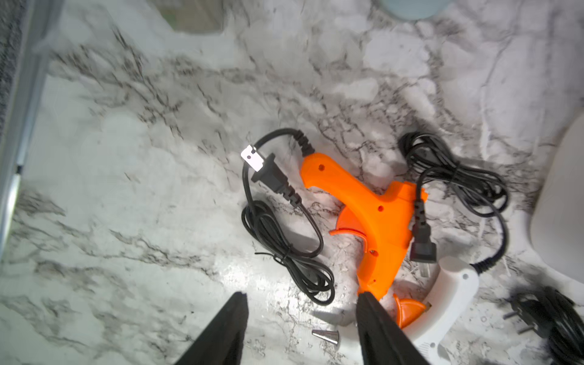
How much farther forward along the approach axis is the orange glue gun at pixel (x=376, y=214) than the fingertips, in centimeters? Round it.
About 8 centimeters
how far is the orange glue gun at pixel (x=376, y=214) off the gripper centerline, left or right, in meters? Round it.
Right by 0.06 meters
